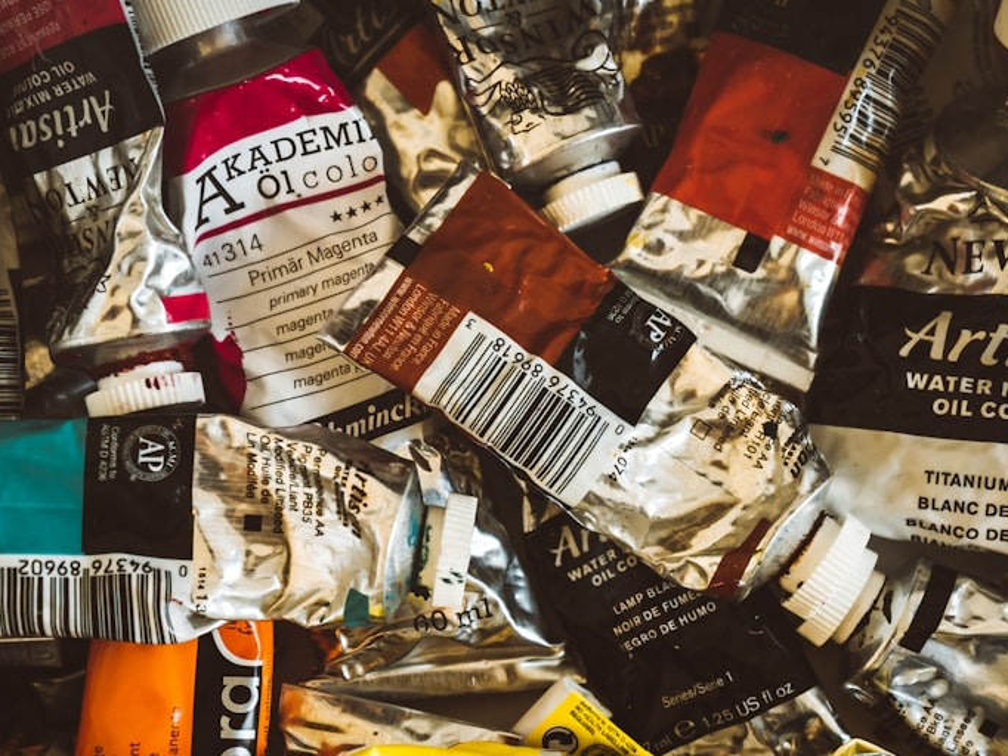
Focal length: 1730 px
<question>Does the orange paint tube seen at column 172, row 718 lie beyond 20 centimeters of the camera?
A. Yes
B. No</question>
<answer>A</answer>
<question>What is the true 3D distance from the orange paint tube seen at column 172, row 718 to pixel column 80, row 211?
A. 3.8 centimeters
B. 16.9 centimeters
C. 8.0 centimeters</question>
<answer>C</answer>
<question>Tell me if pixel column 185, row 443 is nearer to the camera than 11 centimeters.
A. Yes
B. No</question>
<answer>B</answer>
